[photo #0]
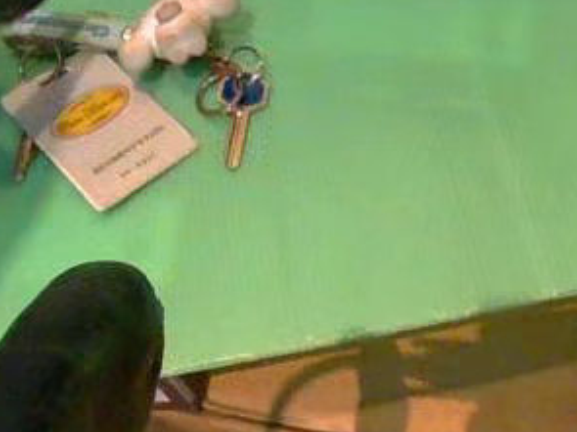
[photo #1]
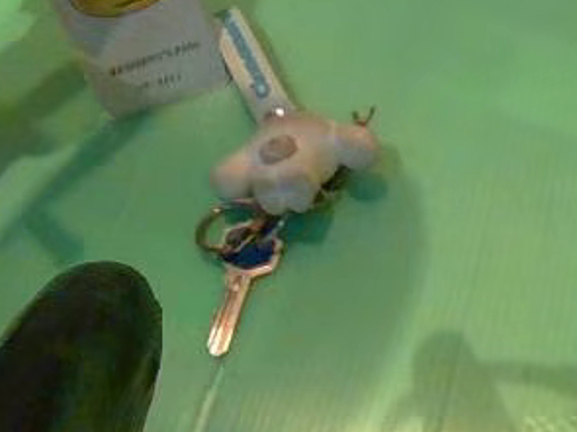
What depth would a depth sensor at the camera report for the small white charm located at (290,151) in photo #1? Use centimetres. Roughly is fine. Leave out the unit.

25

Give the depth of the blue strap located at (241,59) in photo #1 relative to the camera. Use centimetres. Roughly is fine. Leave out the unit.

30

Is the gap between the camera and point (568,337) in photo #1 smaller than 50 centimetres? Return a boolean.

true

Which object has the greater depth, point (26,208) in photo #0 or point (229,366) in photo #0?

point (26,208) in photo #0

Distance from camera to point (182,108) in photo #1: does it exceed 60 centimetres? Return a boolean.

false

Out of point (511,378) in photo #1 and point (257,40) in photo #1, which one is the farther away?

point (257,40) in photo #1

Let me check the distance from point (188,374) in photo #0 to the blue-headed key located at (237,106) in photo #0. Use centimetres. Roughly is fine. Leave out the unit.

11

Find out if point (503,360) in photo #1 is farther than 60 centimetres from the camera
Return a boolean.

false

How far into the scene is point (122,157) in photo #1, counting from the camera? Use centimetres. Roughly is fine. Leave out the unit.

30

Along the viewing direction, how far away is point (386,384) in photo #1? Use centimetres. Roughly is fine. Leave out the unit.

23

